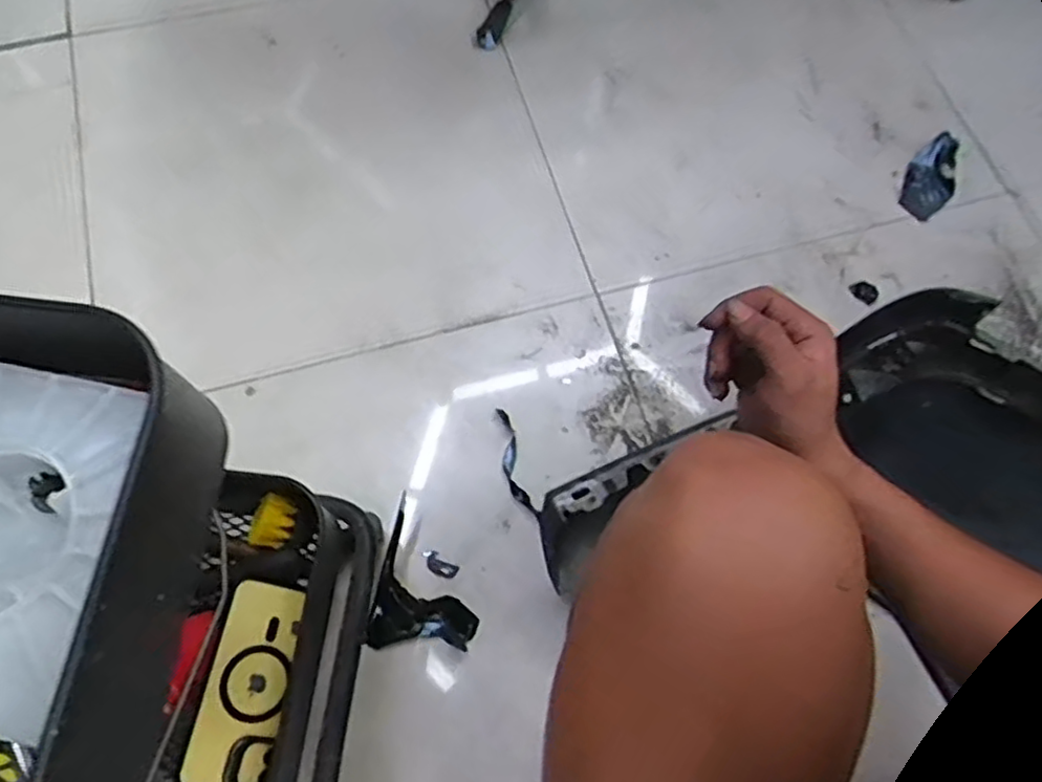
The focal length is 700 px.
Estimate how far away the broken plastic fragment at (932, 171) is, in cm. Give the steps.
Opposite edges: (898, 203), (959, 142)
Real span ≈ 11.7 cm
Apparent span = √((959 - 898)² + (203 - 142)²) = 86 px
Distance from the camera = focal length × real span / apparent span = 700 × 11.7 / 86 = 95.2 cm
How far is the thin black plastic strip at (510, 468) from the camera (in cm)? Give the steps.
Opposite edges: (497, 408), (525, 509)
Real span ≈ 12.0 cm
Apparent span = √((525 - 497)² + (509 - 408)²) = 105 px
Distance from the camera = focal length × real span / apparent span = 700 × 12.0 / 105 = 80.0 cm
